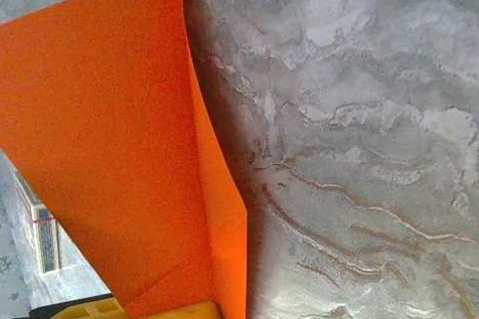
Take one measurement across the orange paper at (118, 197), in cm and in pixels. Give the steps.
Real span ≈ 11.5 cm
Edge pixels: (66, 1), (150, 313)
Span in the image = √((150 − 66)² + (313 − 1)²) = 323 px
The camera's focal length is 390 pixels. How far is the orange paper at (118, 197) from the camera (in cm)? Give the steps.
Distance = focal length × real span / span in the image = 390 × 11.5 / 323 = 13.9 cm
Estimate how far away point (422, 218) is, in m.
0.097
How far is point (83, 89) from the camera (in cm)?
13.0
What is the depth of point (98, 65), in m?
0.130
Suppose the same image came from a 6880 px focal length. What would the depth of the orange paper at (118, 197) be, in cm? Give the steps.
Distance = focal length × real span / span in the image = 6880 × 11.5 / 323 = 245.0 cm
